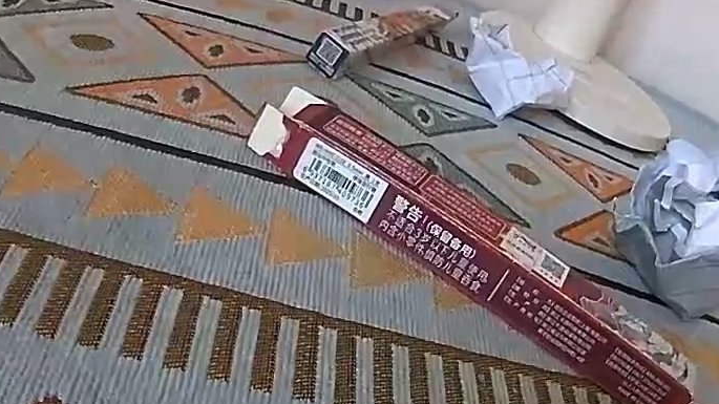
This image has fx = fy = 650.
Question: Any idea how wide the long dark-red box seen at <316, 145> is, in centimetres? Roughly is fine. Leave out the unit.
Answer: 3

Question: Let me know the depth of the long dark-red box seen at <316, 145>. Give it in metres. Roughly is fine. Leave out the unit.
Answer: 0.21

